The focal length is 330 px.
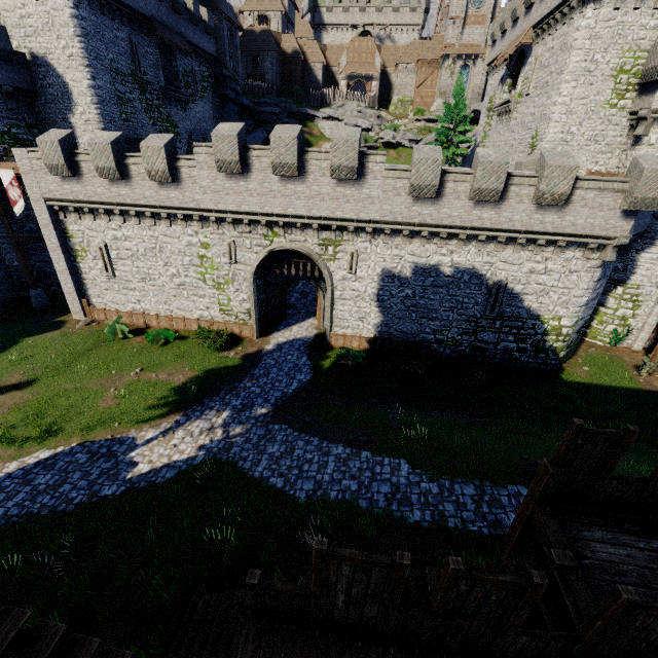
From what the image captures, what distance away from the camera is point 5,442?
45.9 ft

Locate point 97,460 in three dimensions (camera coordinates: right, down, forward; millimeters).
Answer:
(-9546, 5398, 13547)

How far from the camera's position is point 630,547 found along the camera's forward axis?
21.1ft

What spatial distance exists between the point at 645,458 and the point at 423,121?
5021cm

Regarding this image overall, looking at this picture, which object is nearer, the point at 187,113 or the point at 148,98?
the point at 148,98

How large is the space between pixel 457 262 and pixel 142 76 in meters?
28.9

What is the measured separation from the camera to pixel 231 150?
16.5 meters

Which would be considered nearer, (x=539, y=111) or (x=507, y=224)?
(x=507, y=224)

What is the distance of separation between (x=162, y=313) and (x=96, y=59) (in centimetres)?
1779

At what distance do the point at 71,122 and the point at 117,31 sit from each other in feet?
24.6

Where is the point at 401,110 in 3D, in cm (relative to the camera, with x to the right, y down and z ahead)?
(1172, -3532, 5319)

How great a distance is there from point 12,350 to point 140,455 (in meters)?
13.4

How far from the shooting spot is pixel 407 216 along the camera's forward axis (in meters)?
17.3

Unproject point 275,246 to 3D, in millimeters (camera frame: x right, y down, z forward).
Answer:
(-3184, -4882, 19406)

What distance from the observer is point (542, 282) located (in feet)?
60.4

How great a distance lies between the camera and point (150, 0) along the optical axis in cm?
2627

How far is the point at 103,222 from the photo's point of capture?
20453mm

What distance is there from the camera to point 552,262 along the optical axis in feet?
58.6

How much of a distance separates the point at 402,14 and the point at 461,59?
962 inches

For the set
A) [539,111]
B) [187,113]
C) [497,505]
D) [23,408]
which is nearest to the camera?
[497,505]

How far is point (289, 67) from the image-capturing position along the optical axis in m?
50.6

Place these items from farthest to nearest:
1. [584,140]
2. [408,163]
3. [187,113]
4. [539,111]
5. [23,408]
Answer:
1. [408,163]
2. [187,113]
3. [539,111]
4. [584,140]
5. [23,408]

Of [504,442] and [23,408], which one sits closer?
[504,442]
